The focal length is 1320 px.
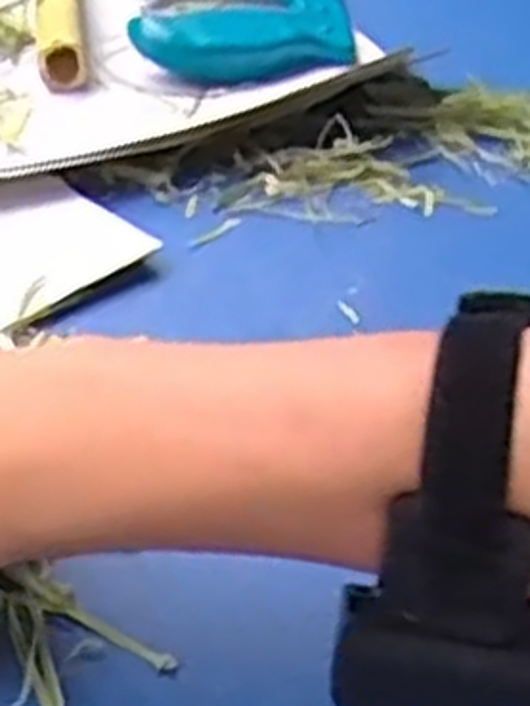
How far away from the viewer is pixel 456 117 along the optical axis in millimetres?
619

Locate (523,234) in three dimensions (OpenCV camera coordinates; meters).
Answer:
(0.109, -0.049, 0.567)

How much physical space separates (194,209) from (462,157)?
0.431 feet

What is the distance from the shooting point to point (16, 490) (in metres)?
0.327

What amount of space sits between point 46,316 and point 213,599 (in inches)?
5.88

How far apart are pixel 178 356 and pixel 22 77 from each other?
313mm

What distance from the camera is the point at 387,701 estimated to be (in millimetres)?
359

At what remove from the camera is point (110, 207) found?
548 mm

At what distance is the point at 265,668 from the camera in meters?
0.378

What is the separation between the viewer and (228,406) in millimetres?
329

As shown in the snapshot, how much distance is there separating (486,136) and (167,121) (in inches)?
5.77

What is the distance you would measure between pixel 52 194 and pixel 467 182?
7.15 inches

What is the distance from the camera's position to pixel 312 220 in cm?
55.8

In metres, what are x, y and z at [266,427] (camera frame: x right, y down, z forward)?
(0.000, 0.018, 0.321)

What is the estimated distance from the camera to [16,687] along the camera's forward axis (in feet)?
1.190

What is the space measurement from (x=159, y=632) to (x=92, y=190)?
234 mm

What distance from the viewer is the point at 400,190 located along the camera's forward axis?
1.908 feet

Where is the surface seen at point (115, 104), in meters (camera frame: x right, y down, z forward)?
(-0.067, -0.111, 0.607)
